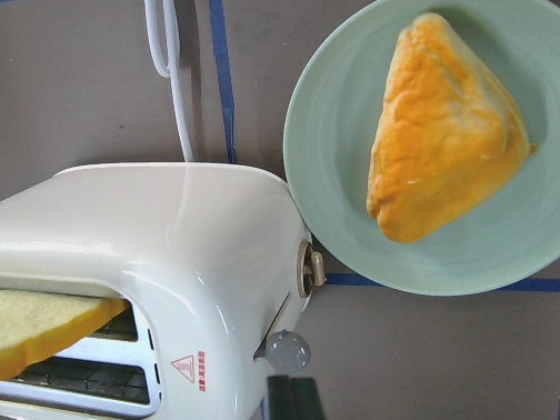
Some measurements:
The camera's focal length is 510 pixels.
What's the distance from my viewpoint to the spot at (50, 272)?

10.3 inches.

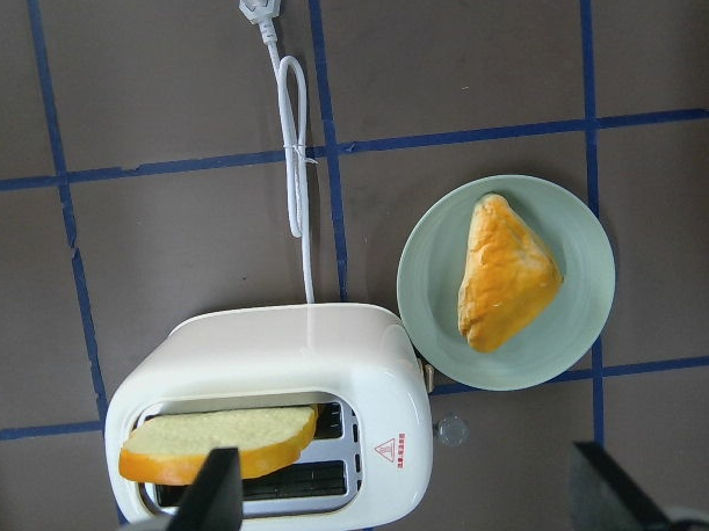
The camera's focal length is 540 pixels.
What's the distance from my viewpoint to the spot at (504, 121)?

19.0 inches.

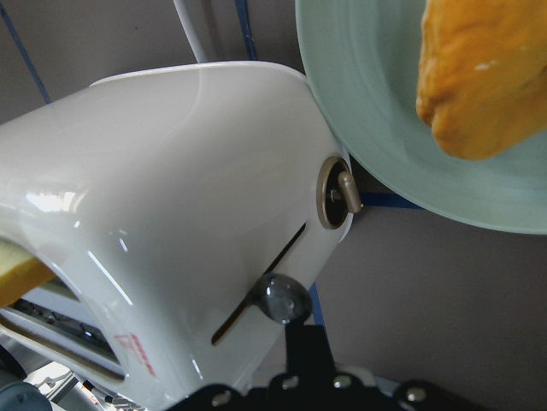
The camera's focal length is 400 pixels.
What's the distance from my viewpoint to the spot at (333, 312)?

13.4 inches.

